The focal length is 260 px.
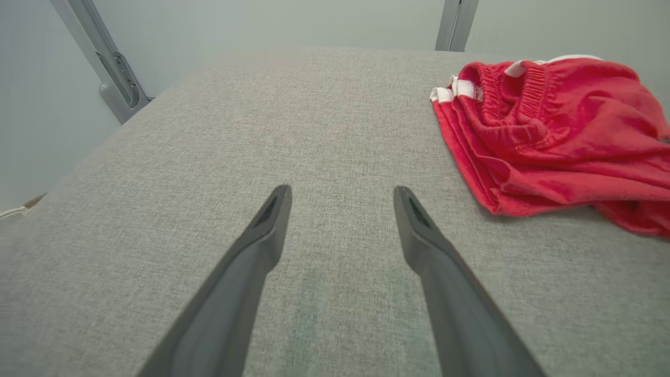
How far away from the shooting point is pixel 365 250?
150mm

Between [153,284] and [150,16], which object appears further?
[150,16]

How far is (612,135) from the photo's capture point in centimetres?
14.4

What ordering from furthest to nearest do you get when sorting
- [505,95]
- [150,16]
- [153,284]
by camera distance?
[150,16], [505,95], [153,284]

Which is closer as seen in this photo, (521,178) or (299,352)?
(299,352)

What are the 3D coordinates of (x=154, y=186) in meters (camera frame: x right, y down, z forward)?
(-0.138, 0.005, 0.193)

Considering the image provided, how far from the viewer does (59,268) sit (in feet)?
0.50

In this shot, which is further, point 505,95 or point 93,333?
point 505,95

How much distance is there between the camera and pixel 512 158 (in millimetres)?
166

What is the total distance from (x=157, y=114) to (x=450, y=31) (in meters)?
0.65

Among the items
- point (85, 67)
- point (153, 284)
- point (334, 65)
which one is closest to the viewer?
point (153, 284)

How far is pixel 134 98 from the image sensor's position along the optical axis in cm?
86.2

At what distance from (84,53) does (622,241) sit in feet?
2.93

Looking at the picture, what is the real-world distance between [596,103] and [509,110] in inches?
2.00

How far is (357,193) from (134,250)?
5.79 inches

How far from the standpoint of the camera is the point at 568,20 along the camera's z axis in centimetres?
55.2

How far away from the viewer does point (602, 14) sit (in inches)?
20.84

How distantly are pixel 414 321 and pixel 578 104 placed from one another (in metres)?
0.18

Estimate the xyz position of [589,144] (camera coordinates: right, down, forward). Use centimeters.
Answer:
(15.1, -2.1, 14.7)

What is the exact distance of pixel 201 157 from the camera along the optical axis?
21.1cm

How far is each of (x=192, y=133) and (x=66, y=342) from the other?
0.17m

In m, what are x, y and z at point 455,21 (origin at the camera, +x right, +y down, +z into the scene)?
(0.287, -0.378, 0.600)

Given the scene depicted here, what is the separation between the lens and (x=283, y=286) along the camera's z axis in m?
0.14
